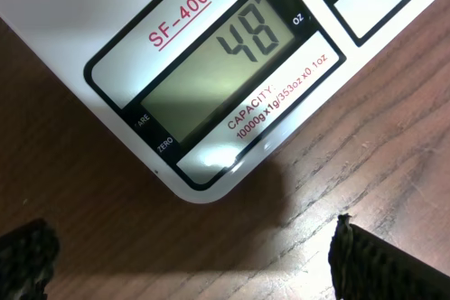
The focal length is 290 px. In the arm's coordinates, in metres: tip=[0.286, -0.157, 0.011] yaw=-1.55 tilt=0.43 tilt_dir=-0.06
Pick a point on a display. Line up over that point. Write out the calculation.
Display: pixel (215, 73)
Where the gripper would land: (192, 220)
Offset right in the picture: about 0.007 m
Offset up in the picture: about 0.055 m
Picture right, in the arm's axes = (cos(yaw), sin(yaw)) = (cos(-1.55), sin(-1.55)) = (0.021, -1.000)
Picture up, in the arm's axes = (-sin(yaw), cos(yaw)) = (1.000, 0.021)
Move = offset right * picture right + offset up * picture up = 0.007 * (0.021, -1.000) + 0.055 * (1.000, 0.021) = (0.055, -0.006) m
Goal = tip + move = (0.286, -0.157) + (0.055, -0.006) = (0.341, -0.163) m
Length of the move = sqrt(0.055^2 + (-0.006)^2) = 0.055 m
Lined up before moving (within 0.02 m)? 0.055 >= 0.02, so no
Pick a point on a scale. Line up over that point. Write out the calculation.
Scale: pixel (203, 59)
Where the gripper would land: (192, 220)
Offset right in the picture: about 0.003 m
Offset up in the picture: about 0.059 m
Picture right, in the arm's axes = (cos(yaw), sin(yaw)) = (cos(-1.55), sin(-1.55)) = (0.021, -1.000)
Picture up, in the arm's axes = (-sin(yaw), cos(yaw)) = (1.000, 0.021)
Move = offset right * picture right + offset up * picture up = 0.003 * (0.021, -1.000) + 0.059 * (1.000, 0.021) = (0.059, -0.002) m
Goal = tip + move = (0.286, -0.157) + (0.059, -0.002) = (0.345, -0.159) m
Length of the move = sqrt(0.059^2 + (-0.002)^2) = 0.059 m
Lined up before moving (within 0.02 m)? 0.059 >= 0.02, so no
